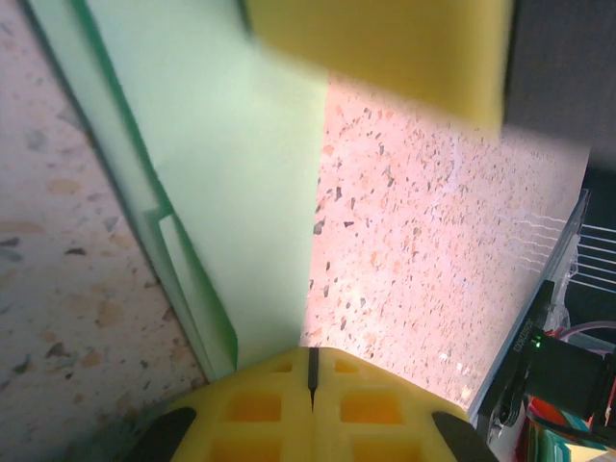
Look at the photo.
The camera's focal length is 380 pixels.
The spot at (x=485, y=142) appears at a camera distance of 159 mm.
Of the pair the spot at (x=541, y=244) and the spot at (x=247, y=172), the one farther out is the spot at (x=541, y=244).
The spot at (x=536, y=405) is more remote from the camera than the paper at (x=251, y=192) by 328 mm.
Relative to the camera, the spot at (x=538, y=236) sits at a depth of 322 mm.
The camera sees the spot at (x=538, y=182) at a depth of 265 mm.
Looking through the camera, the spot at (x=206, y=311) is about 68 mm away.
